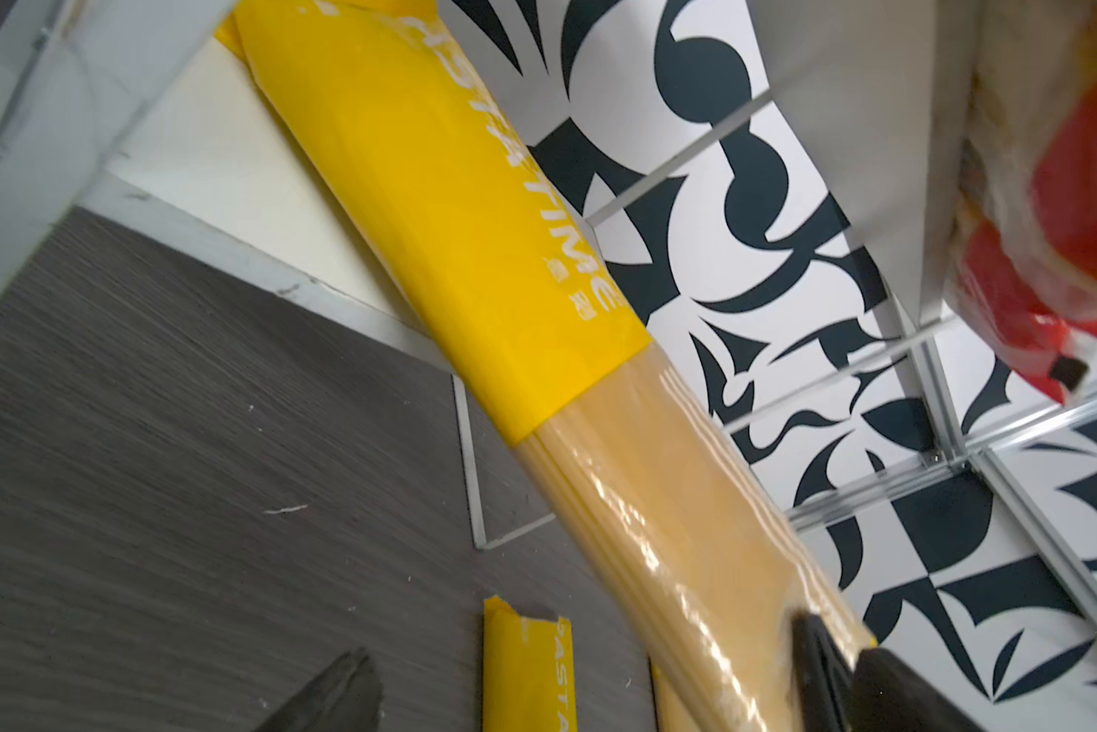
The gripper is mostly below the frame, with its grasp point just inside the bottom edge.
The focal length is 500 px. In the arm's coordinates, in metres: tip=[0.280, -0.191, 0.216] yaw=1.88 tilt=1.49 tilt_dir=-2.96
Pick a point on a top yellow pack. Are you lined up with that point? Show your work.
Top yellow pack: at (367, 79)
Going straight down, the gripper lands: below the picture
Error right in the picture ≈ -0.107 m
Error up in the picture ≈ 0.120 m
Picture right, in the arm's axes = (cos(yaw), sin(yaw)) = (cos(1.88), sin(1.88)) = (-0.304, 0.953)
Picture up, in the arm's axes = (-sin(yaw), cos(yaw)) = (-0.953, -0.304)
Move = error right * picture right + error up * picture up = -0.107 * (-0.304, 0.953) + 0.120 * (-0.953, -0.304) = (-0.082, -0.138) m
Target = tip + move = (0.280, -0.191) + (-0.082, -0.138) = (0.198, -0.329) m
Length of the move = sqrt((-0.082)^2 + (-0.138)^2) = 0.161 m
Lined up (within 0.02 m)? 0.161 >= 0.02, so no
